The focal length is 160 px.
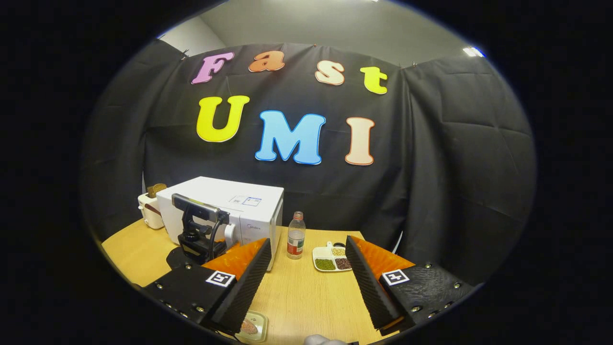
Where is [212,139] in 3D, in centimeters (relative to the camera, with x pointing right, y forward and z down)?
(-52.8, 71.5, -23.0)

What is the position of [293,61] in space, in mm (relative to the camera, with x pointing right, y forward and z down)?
(-92, 706, -816)

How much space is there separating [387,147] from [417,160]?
201 mm

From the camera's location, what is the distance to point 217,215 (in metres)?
0.256

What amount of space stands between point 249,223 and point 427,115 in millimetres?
1013

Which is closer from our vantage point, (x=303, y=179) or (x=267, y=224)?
(x=267, y=224)

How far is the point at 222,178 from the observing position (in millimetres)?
760

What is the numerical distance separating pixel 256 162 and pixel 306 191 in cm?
31.5

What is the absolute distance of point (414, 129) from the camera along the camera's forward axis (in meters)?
0.669

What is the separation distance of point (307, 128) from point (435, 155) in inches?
27.14

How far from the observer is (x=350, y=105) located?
30.04 inches

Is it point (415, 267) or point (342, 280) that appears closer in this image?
point (415, 267)

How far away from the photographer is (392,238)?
0.773 m

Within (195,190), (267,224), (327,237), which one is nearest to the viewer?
(267,224)

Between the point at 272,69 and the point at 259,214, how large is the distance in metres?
0.905

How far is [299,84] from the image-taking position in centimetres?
73.0

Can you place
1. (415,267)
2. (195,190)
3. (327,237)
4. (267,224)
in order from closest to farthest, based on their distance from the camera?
(415,267)
(267,224)
(195,190)
(327,237)

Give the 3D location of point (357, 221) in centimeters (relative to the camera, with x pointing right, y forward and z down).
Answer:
(28.7, 81.6, 29.6)

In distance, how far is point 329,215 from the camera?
0.811m

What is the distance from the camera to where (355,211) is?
2.656 ft

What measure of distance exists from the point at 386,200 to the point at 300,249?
1.884 feet

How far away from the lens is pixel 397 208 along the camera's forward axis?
0.749 m

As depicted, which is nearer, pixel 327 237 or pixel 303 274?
pixel 303 274
